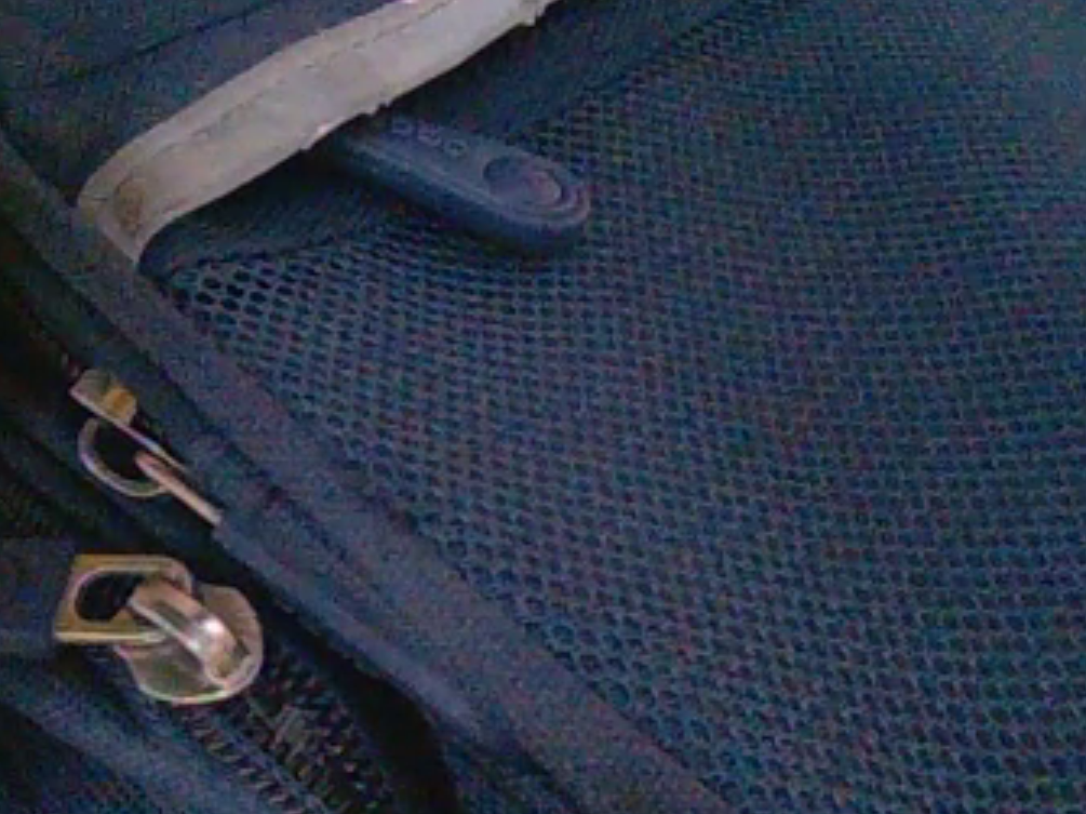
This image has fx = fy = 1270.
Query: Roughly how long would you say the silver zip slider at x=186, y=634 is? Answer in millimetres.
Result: 16 mm
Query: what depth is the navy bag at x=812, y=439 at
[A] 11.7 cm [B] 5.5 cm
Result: [A]
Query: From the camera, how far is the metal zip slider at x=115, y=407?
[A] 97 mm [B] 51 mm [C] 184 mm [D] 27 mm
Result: [A]
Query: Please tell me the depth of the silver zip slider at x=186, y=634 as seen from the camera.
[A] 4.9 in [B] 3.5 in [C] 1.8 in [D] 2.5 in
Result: [B]
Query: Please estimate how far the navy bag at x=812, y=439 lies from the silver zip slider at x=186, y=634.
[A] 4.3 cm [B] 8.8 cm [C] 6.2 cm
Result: [C]
